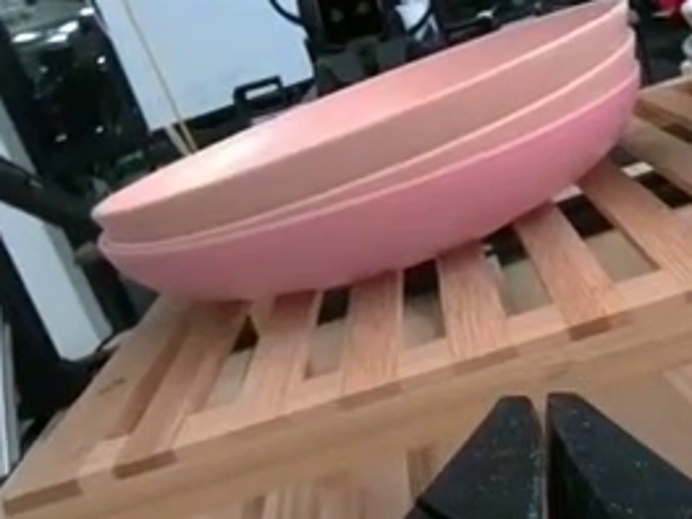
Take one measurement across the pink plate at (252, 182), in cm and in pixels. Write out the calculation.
Physical size ≈ 16.5 cm
Edges: (105, 229), (625, 27)
Size in the image = √((625 - 105)² + (229 - 27)²) = 558 px
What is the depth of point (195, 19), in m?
2.566
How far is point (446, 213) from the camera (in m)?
0.223
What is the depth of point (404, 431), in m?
0.195
